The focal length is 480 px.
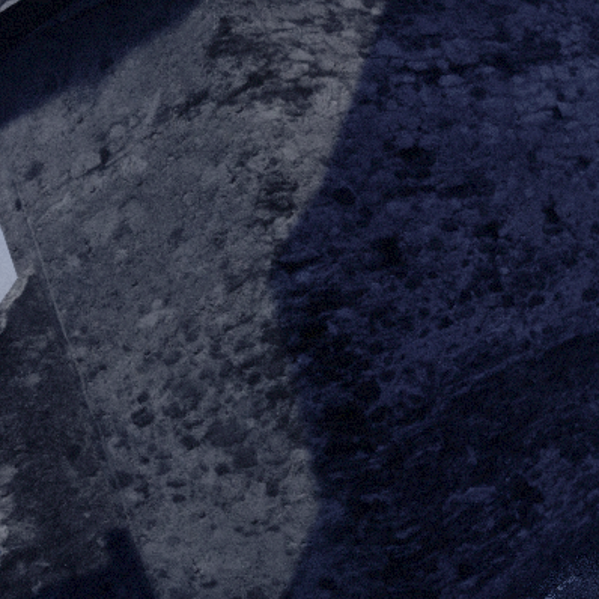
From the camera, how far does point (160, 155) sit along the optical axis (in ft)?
16.0

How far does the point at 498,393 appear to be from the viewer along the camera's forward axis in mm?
4904

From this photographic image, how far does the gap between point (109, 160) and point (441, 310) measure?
3706 millimetres

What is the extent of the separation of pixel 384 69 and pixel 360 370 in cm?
313

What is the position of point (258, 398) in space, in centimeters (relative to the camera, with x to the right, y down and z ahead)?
(-41, 97, 458)

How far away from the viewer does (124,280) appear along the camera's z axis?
16.5 feet

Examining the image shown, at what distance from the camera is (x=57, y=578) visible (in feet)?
15.0

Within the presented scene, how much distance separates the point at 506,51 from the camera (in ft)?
19.6

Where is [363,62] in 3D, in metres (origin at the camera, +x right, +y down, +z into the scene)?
(0.64, -2.36, 5.14)

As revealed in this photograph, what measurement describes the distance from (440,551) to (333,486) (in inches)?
45.0

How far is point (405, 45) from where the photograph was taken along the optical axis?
541 cm

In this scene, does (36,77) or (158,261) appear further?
(36,77)

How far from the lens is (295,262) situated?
4.46 meters

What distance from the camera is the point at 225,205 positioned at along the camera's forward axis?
4666 millimetres

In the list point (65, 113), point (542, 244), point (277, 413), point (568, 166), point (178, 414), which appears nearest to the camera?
point (277, 413)

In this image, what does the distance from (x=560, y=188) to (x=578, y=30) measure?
2.28 meters

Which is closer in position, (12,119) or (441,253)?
(441,253)

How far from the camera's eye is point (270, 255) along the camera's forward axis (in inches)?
178

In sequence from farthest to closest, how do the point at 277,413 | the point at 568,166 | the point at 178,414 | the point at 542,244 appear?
the point at 568,166 > the point at 542,244 > the point at 178,414 > the point at 277,413

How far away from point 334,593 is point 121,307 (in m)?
3.57

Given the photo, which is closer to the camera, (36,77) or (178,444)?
(178,444)

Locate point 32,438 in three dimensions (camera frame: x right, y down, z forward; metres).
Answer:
(-2.78, 1.46, 4.82)

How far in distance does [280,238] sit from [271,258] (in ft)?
0.65
